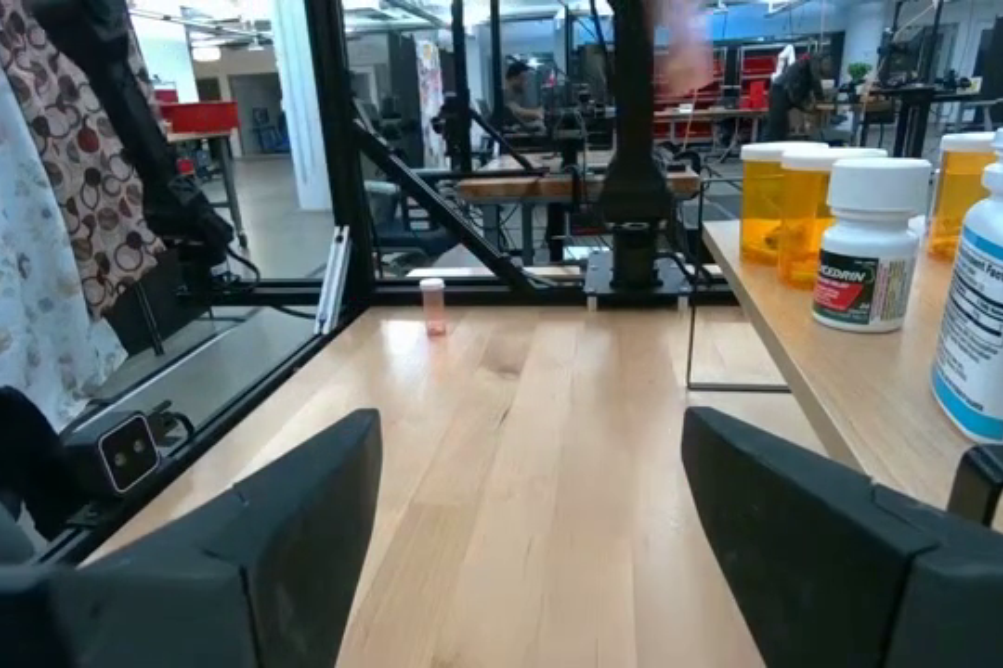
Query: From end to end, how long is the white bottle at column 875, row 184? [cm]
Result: It's 6.8 cm long.
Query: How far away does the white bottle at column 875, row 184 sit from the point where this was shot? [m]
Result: About 0.228 m.
